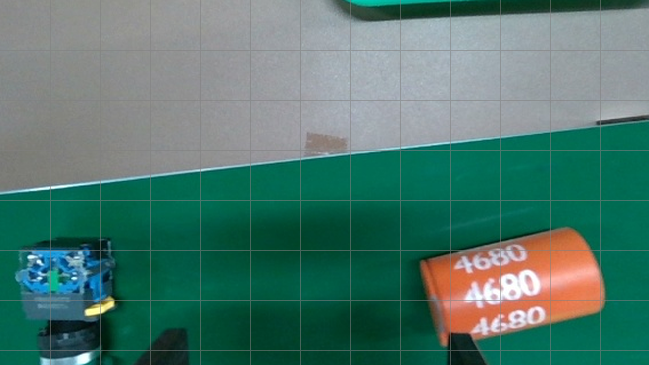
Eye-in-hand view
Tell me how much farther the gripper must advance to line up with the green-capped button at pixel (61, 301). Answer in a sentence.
The forward offset of the green-capped button at pixel (61, 301) from the gripper's fingertips along the gripper's axis is 7 centimetres.

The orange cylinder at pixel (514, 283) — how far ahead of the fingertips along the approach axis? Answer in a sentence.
The approach-axis offset between the TCP and the orange cylinder at pixel (514, 283) is 6 centimetres.

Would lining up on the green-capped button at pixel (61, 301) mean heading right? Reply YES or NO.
NO

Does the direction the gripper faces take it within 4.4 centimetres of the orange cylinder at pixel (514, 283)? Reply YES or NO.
NO

